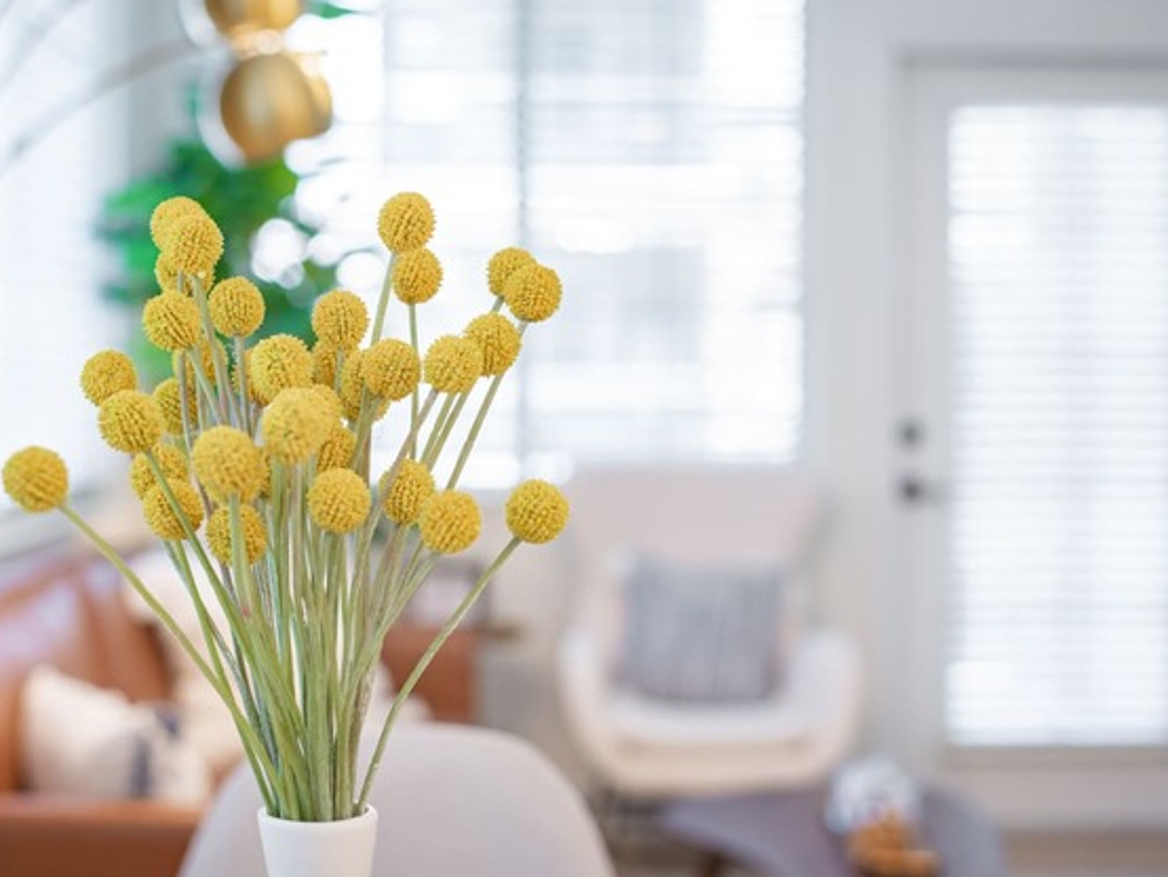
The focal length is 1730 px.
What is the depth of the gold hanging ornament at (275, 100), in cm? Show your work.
Edge pixels: (218, 106), (331, 106)
Physical size ≈ 15.5 cm
Size in pixels = 331 - 218 = 113 px
Distance = focal length × physical size / size in pixels = 1730 × 15.5 / 113 = 237.3 cm
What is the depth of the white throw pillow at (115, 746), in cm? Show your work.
Edge pixels: (20, 749), (209, 769)
Physical size ≈ 29.7 cm
Size in pixels = √((209 - 20)² + (769 - 749)²) = 190 px
Distance = focal length × physical size / size in pixels = 1730 × 29.7 / 190 = 270.4 cm
